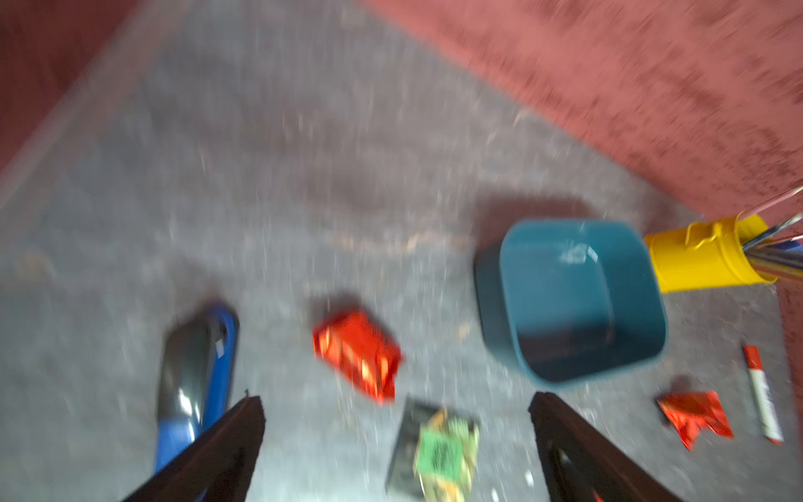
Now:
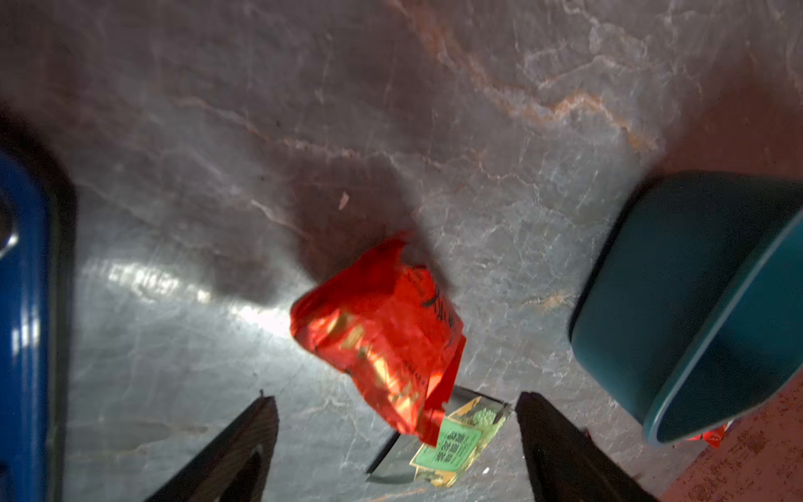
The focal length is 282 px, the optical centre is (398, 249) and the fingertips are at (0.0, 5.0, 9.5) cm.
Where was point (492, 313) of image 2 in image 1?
[425, 345]
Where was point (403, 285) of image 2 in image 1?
[352, 317]
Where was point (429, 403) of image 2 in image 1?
[384, 375]
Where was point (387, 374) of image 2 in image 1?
[353, 356]
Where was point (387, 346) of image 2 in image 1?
[350, 340]
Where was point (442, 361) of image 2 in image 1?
[384, 352]
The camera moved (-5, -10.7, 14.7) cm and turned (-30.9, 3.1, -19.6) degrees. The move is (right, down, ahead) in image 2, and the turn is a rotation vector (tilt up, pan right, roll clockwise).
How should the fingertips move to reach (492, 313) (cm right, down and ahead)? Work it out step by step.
Match in image 1: (425, 345)
Lens distortion: small
Without the rotation = (425, 345) rotated by (30.9, -3.1, 19.6) degrees = (402, 192)
Disparity in y = 192 - 313 = -121 px
Pixels from centre = 192 - 249 = -57 px
Depth = (focal length * move down - pixels from centre * move ahead) / disparity = (282 * (-10.7) - (-57) * 14.7) / (-121) = (-3017.4 - (-837.9)) / (-121) = -2179.5 / (-121) = 18.0 cm
Right of the camera ~ 6.0 cm
Down from the camera ~ 3.9 cm
From the fingertips = (right, down, depth) - fingertips = (6.0, 3.9, 18.0) - (0.0, 5.0, 9.5) = (6.0, -1.1, 8.5) cm
If I closed now, would that point be between the fingertips? no
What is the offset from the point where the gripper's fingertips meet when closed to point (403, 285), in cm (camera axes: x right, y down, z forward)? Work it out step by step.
Match in image 1: (352, 317)
Lens distortion: small, but non-square pixels can throw off triangulation
Estimated depth ~ 9.5 cm
Right of the camera = (x - centre x) * depth / focal length = (403 - 398) * 9.5 / 282 = 0.2 cm
Down from the camera = (y - centre y) * depth / focal length = (285 - 249) * 9.5 / 282 = 1.2 cm
From the fingertips = (right, down, depth) - fingertips = (0.2, 1.2, 9.5) - (0.0, 5.0, 9.5) = (0.2, -3.8, 0.0) cm
If I closed now, would that point be between the fingertips? no
